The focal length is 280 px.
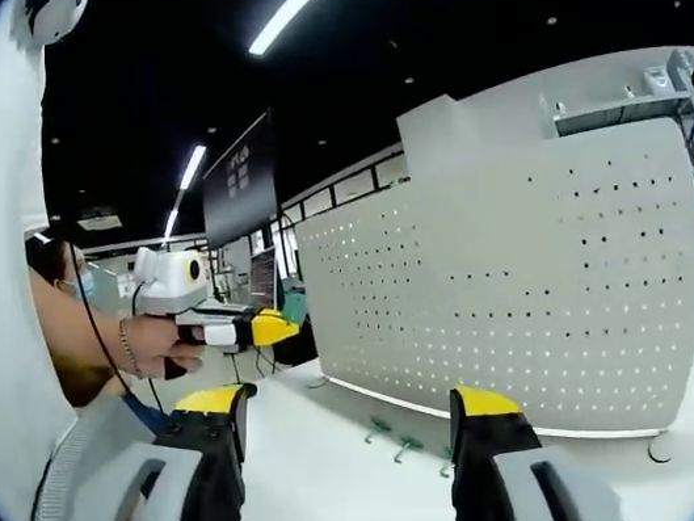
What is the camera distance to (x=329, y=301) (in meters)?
0.567

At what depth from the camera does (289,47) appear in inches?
71.94

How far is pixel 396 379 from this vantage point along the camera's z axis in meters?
0.455

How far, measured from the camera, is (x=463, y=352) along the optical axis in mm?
351

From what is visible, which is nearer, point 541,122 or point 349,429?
point 349,429

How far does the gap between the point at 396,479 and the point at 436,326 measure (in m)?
0.225

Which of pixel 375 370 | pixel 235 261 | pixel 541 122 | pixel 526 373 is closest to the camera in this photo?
pixel 526 373

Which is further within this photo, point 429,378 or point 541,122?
point 541,122

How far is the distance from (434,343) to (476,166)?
256 mm

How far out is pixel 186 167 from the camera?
10.288 feet

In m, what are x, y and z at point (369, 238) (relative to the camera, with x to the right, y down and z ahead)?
(0.037, -0.037, 0.461)

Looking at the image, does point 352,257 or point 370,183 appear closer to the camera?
point 352,257

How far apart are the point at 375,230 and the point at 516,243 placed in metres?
0.226

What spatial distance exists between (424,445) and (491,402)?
32.5 centimetres

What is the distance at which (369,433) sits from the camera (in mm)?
379

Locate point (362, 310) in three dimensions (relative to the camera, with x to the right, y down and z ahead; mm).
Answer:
(29, 90, 496)

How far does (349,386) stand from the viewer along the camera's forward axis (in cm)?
56.7

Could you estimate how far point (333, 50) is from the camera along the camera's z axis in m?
1.944

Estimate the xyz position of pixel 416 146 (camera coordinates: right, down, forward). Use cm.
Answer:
(79.2, -129.6, 290.0)

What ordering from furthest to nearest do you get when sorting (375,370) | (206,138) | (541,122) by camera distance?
(206,138) > (541,122) > (375,370)

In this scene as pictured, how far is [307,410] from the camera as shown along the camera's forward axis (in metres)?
0.485

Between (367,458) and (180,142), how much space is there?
3555 mm

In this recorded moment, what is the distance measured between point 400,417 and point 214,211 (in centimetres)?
102.6
